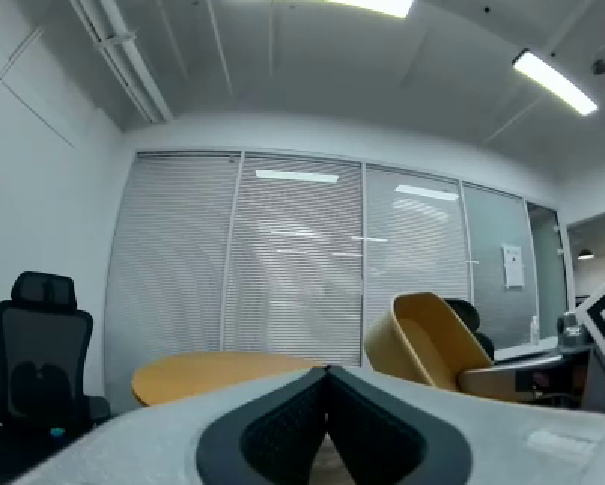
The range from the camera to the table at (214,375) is 1.00 metres.
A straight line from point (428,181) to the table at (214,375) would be 2.37 metres long.
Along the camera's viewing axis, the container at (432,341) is 0.21 metres out.
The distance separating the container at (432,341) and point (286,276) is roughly 1.58 metres.
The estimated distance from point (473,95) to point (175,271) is 3.87 metres.
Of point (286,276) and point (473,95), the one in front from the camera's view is point (286,276).
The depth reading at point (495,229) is 1.97 metres.
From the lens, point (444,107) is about 2.33 metres away.
